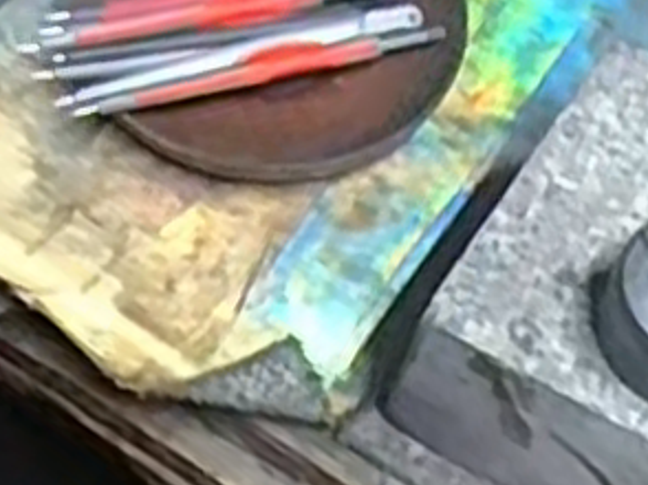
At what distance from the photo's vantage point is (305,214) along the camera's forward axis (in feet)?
1.251

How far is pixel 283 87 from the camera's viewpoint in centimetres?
39.3

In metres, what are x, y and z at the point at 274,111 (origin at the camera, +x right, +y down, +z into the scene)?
(-0.014, -0.037, 0.391)

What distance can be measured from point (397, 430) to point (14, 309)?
110mm

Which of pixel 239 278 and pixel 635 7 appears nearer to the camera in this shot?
pixel 239 278

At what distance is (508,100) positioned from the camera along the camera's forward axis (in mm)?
407

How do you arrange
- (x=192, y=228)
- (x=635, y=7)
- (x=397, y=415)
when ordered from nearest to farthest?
(x=397, y=415), (x=192, y=228), (x=635, y=7)

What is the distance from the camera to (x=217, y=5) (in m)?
0.397

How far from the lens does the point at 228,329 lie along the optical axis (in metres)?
0.363

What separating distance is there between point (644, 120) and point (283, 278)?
0.103 metres

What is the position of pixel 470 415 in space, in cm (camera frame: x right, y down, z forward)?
(3.3, 3.9, 32.0)

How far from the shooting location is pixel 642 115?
1.099 ft

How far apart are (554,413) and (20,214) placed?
157 mm

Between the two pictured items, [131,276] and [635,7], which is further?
[635,7]

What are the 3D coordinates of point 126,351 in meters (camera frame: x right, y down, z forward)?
(-0.050, 0.028, 0.351)

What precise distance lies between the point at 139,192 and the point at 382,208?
68 mm

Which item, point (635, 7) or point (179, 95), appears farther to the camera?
point (635, 7)

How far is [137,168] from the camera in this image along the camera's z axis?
388 mm

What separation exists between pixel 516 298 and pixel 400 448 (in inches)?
2.41

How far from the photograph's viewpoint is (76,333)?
0.349 meters

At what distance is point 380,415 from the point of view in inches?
13.78

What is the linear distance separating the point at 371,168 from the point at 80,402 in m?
0.104

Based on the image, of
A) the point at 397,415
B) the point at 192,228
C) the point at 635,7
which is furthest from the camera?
the point at 635,7
